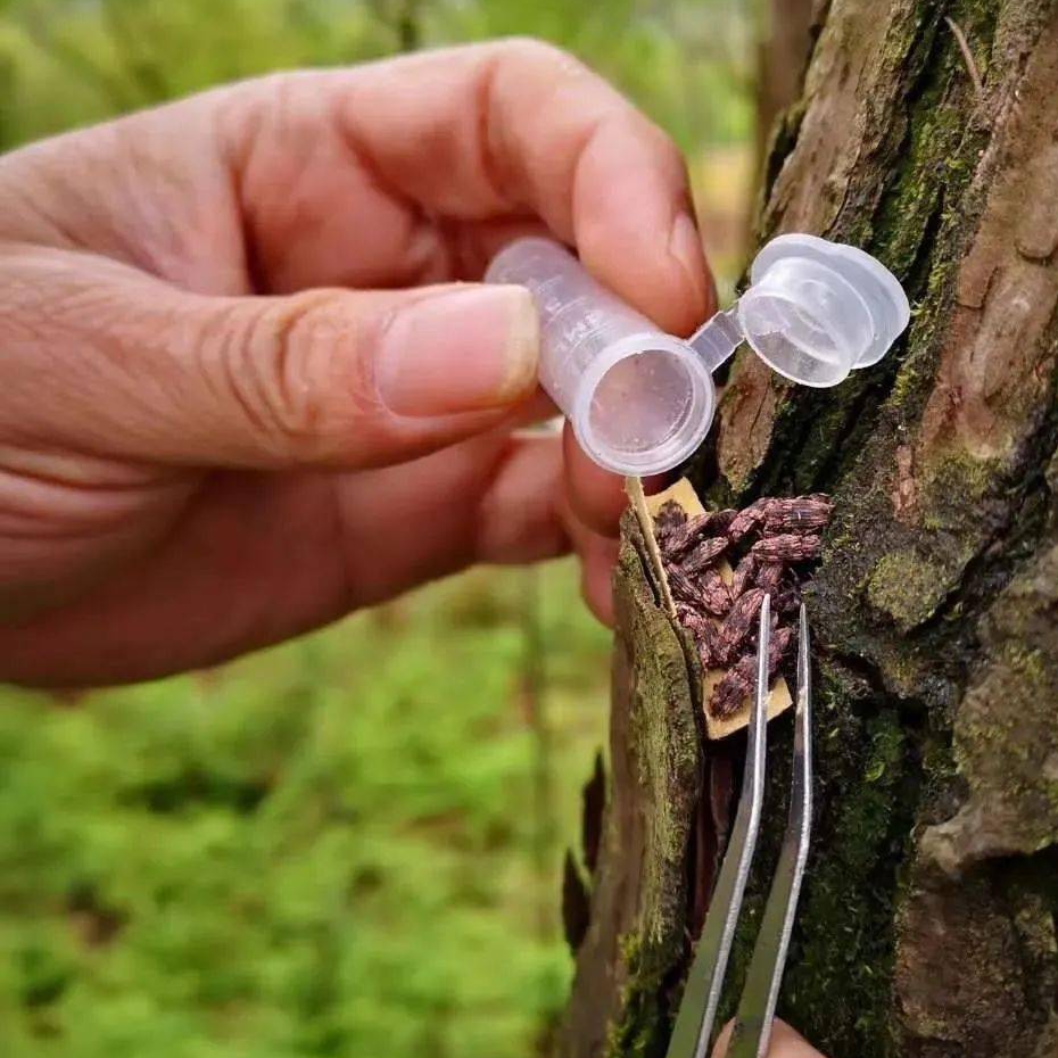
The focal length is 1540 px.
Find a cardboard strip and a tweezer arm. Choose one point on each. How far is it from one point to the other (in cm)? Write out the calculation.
Cardboard strip: at (725, 572), depth ≈ 16.2 cm
Tweezer arm: at (717, 924), depth ≈ 15.4 cm
Gap across the image ≈ 3.5 cm
Depth gap = 16.2 − 15.4 = 0.8 cm
Straight-line distance = √(gap across the image² + depth gap²) = √(3.5² + 0.8²) = 3.6 cm
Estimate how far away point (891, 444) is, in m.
0.15
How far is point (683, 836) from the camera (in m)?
0.16
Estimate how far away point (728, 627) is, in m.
0.16
